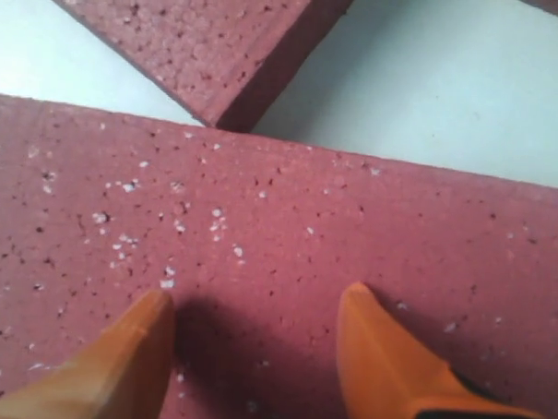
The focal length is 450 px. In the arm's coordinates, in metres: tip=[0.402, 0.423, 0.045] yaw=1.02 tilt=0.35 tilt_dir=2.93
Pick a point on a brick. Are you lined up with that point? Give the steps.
Brick: pixel (98, 207)
Where the gripper would land: (260, 319)
Gap right in the picture ≈ -0.047 m
Gap up in the picture ≈ 0.029 m
Picture right, in the arm's axes = (cos(yaw), sin(yaw)) = (cos(1.02), sin(1.02)) = (0.523, 0.852)
Picture up, in the arm's axes = (-sin(yaw), cos(yaw)) = (-0.852, 0.523)
Move = gap right × picture right + gap up × picture up = -0.047 × (0.523, 0.852) + 0.029 × (-0.852, 0.523) = (-0.049, -0.025) m
New position = tip + move = (0.402, 0.423) + (-0.049, -0.025) = (0.353, 0.398) m
Distance to move = √((-0.049)² + (-0.025)²) = 0.055 m
Lined up (within 0.02 m)? 0.055 ≥ 0.02, so no
